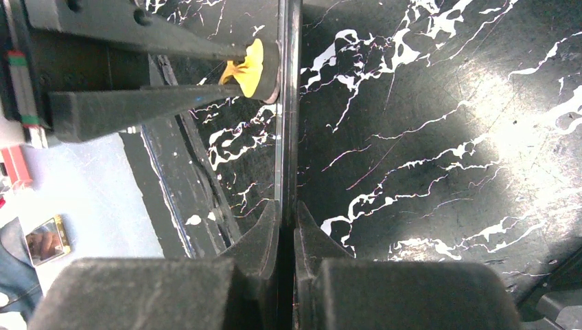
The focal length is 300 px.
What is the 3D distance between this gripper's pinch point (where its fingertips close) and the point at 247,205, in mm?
198

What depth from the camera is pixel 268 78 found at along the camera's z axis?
17.7 cm

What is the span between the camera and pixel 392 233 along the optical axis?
263 millimetres

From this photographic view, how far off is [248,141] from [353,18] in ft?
0.523

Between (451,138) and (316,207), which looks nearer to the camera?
(451,138)

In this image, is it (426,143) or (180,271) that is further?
(426,143)

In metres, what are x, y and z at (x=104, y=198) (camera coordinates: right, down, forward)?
(-0.309, 0.050, 0.489)

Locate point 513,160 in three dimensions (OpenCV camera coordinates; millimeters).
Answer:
(162, -5, 214)

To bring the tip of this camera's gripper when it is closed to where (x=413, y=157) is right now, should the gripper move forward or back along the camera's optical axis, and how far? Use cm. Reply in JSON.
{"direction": "forward", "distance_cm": 9.8}

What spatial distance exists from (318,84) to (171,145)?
22.1 cm

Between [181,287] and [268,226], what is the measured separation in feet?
0.241

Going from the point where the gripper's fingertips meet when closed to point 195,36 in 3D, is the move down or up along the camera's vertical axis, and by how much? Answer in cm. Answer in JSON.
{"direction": "up", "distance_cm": 9.2}

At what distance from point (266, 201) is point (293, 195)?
0.221m

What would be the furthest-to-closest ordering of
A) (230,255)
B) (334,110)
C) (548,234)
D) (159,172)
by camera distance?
(159,172), (334,110), (548,234), (230,255)

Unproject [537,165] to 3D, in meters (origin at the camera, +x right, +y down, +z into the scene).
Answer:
(0.174, -0.002, 0.207)

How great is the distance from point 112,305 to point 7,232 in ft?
3.226

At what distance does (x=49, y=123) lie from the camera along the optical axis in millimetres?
126

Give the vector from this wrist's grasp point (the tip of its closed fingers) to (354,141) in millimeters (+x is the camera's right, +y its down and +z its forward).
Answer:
(65, -41, 122)

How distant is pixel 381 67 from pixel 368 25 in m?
0.038

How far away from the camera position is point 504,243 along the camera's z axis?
0.730 feet

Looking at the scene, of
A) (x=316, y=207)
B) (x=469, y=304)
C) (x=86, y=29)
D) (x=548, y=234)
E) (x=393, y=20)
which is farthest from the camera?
(x=316, y=207)

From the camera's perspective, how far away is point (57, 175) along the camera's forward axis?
0.563 m

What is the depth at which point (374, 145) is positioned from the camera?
262 mm

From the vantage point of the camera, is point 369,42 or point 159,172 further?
point 159,172

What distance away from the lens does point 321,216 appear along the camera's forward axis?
0.296 metres

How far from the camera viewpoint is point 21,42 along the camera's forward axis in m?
0.114

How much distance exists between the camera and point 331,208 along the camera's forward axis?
11.39 inches
